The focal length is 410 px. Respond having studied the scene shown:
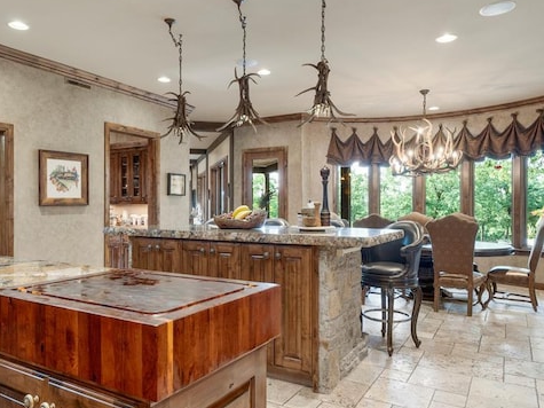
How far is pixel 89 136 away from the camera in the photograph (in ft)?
16.5

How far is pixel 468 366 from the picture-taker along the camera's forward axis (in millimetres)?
3338

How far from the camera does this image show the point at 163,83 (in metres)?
5.43

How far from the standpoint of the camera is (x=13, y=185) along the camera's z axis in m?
4.17

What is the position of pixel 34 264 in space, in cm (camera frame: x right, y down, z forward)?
(-120, 30, 203)

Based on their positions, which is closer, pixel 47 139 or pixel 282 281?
pixel 282 281

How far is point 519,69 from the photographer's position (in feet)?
16.9

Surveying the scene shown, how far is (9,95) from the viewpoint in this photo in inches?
164

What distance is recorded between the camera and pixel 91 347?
40.3 inches

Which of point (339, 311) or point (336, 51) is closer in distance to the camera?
point (339, 311)

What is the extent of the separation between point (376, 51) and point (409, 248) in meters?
2.26

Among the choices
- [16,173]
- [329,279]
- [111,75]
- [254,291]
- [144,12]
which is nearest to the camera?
[254,291]

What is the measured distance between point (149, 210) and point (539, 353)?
4.92 m

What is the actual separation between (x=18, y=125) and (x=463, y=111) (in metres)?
6.65

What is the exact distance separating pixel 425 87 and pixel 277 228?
3.48 meters

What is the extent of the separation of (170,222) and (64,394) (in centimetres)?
533

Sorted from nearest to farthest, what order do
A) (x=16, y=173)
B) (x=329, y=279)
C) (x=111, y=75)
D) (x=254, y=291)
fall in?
1. (x=254, y=291)
2. (x=329, y=279)
3. (x=16, y=173)
4. (x=111, y=75)

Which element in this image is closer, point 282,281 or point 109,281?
point 109,281

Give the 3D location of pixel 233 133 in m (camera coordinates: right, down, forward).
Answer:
(-0.77, -1.37, 8.07)

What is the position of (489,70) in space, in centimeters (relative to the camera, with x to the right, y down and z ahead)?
(263, -161, 518)

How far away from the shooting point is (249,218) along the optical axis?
3366mm

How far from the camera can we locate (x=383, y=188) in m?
8.02

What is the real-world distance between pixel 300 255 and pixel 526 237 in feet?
18.8
